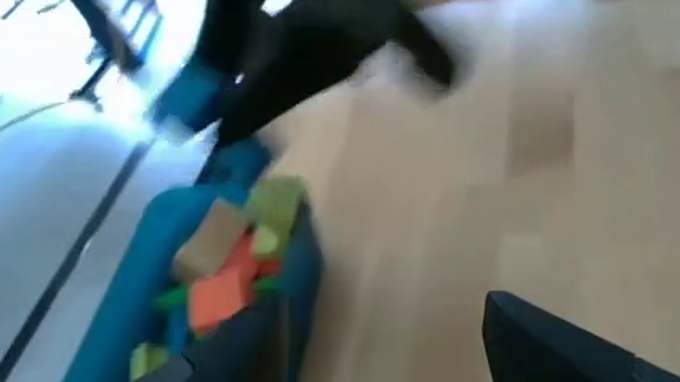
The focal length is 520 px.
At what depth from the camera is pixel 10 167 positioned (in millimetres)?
2463

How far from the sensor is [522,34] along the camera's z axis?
19.78 inches

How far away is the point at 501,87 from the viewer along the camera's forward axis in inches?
18.11

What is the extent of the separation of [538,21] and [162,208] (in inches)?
15.23

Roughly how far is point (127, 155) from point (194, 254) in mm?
2079

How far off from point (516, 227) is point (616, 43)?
21.3 cm

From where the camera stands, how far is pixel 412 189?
1.342ft

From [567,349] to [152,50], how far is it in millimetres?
3082

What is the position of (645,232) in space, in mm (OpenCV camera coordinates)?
(192, 27, 327)

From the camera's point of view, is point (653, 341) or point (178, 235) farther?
point (178, 235)

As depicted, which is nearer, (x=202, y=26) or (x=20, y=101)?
(x=202, y=26)

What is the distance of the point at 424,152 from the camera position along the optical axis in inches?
17.05

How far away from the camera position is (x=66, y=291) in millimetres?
1774

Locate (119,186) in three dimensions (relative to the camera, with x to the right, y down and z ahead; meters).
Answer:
(-0.909, -0.018, 2.107)

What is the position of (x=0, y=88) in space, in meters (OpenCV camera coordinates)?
(-2.058, -0.618, 3.112)

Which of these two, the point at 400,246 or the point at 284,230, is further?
the point at 400,246

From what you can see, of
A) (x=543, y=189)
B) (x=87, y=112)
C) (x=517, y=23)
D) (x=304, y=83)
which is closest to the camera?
(x=304, y=83)

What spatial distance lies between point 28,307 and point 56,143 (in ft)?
3.28

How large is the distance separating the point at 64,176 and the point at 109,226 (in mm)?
512

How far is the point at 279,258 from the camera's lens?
323mm

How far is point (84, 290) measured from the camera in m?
1.75

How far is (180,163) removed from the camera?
2.10 metres

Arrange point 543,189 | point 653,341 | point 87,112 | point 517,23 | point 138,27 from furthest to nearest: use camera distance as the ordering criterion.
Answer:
1. point 138,27
2. point 87,112
3. point 517,23
4. point 543,189
5. point 653,341
